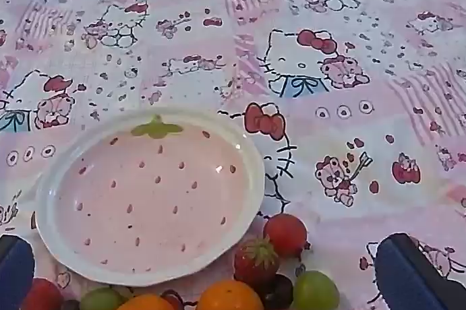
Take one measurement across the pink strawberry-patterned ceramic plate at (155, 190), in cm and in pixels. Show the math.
Physical size ≈ 19.6 cm
Edges: (36, 215), (264, 179)
Size in the image = √((264 − 36)² + (215 − 179)²) = 231 px
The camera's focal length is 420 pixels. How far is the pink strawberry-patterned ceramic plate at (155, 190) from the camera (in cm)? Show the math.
Distance = focal length × physical size / size in the image = 420 × 19.6 / 231 = 35.6 cm
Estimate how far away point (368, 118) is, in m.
0.372
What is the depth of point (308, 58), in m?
0.467
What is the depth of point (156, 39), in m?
0.568
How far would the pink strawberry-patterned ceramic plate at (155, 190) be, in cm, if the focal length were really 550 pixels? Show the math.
Distance = focal length × physical size / size in the image = 550 × 19.6 / 231 = 46.7 cm
